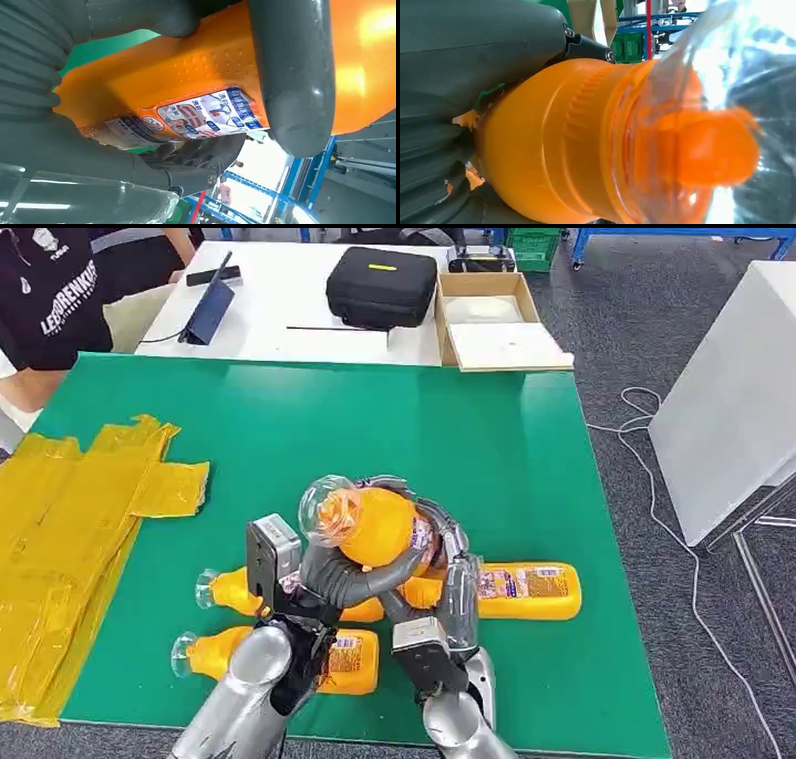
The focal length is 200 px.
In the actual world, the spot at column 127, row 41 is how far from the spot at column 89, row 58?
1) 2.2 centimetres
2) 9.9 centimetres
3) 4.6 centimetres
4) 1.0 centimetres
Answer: 2
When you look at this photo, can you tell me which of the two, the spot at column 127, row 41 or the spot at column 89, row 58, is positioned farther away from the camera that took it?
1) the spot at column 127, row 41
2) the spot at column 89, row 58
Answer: 1
